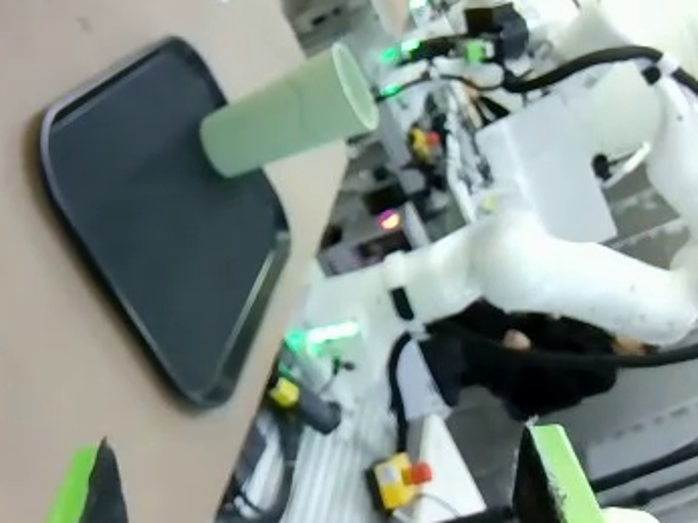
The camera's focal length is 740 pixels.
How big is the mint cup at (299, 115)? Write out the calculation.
True size ≈ 17.2 cm
Endpoints: (213, 163), (366, 80)
Apparent size = √((366 − 213)² + (163 − 80)²) = 174 px
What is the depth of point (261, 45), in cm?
99.8
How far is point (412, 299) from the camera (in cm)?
106.1
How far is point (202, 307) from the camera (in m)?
0.61
